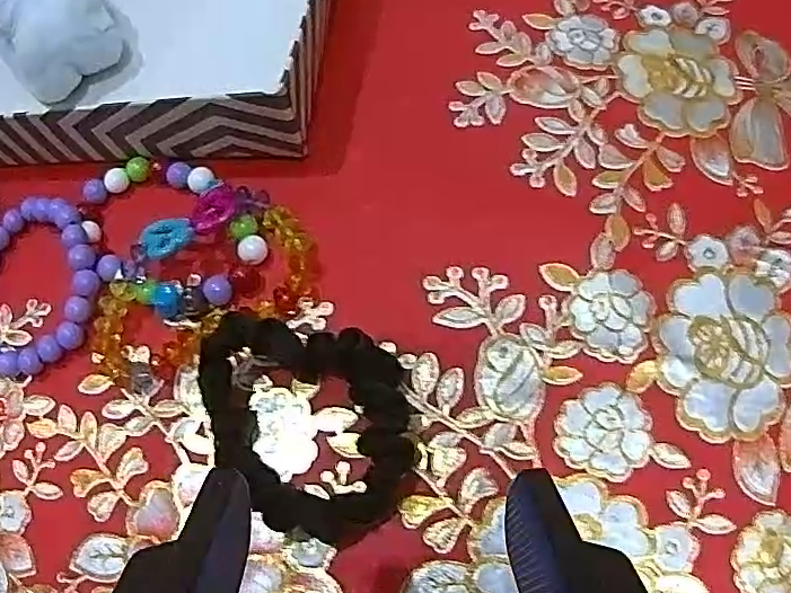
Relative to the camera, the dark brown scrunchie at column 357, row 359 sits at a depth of 19.9 cm.
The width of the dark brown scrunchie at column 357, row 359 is 6.0 cm.
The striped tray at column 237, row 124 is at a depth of 21.6 cm.
